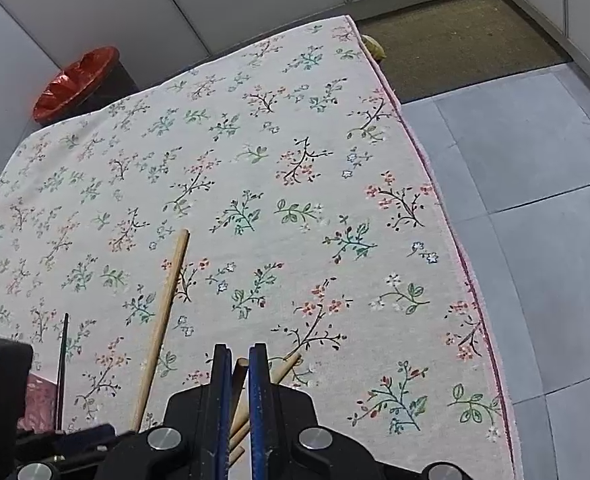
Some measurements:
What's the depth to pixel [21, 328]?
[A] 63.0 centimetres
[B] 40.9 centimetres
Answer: B
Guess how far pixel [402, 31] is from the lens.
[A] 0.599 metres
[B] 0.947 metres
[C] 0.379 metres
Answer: B
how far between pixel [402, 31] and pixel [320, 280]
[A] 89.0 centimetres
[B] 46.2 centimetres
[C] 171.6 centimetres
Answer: A
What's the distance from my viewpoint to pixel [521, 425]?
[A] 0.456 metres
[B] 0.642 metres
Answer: A
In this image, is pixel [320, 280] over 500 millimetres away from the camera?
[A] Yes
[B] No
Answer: B
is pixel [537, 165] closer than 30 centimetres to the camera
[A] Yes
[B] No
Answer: B
